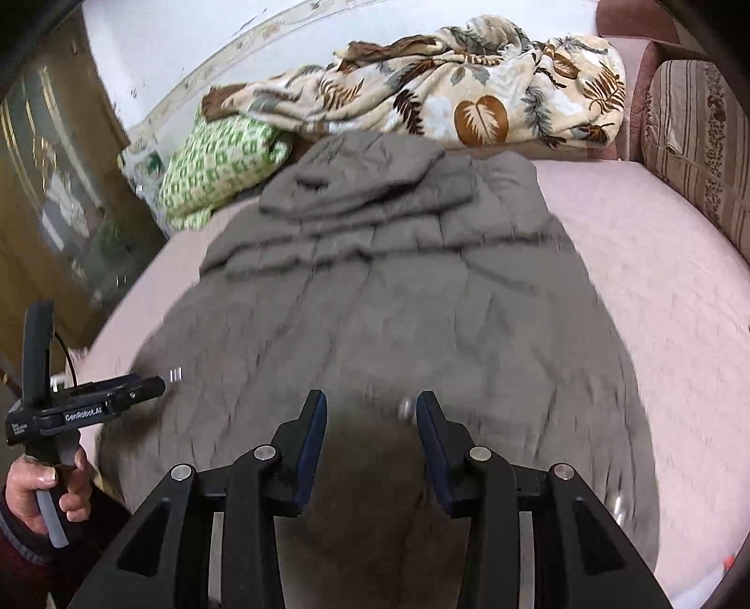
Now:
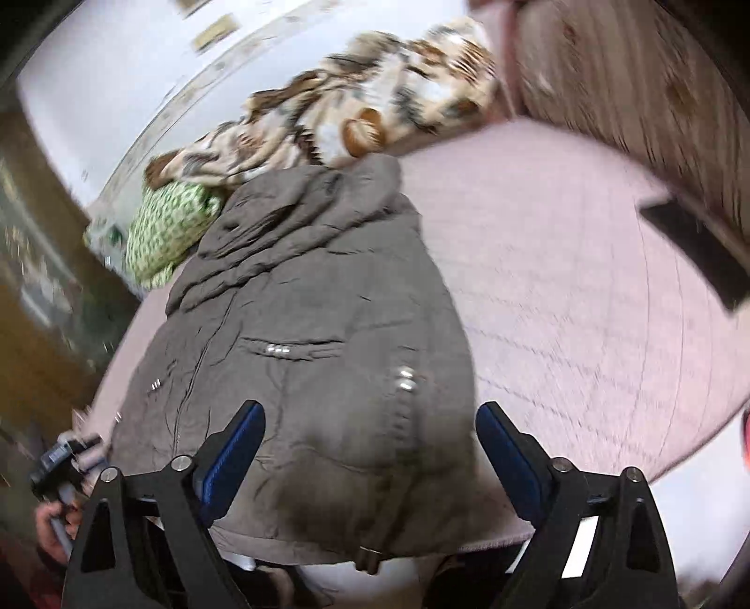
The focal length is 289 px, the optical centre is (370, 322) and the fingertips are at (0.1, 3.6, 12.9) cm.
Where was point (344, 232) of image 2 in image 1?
[488, 244]
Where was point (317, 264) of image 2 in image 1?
[448, 275]
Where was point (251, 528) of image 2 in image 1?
out of view
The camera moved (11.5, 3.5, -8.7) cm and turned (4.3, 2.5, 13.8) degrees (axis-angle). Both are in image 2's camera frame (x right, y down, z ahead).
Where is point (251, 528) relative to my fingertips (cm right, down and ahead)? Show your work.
Same point in image 1: out of view, so can't triangulate
Depth by eye ≈ 14.5 cm
Right of the camera ≈ -7.9 cm
Down from the camera ≈ 13.8 cm
Offset = (right, down, depth) - fingertips = (-7.9, 13.8, 14.5) - (0.1, 3.6, 12.9) = (-8.0, 10.2, 1.6) cm
Between the fingers? no
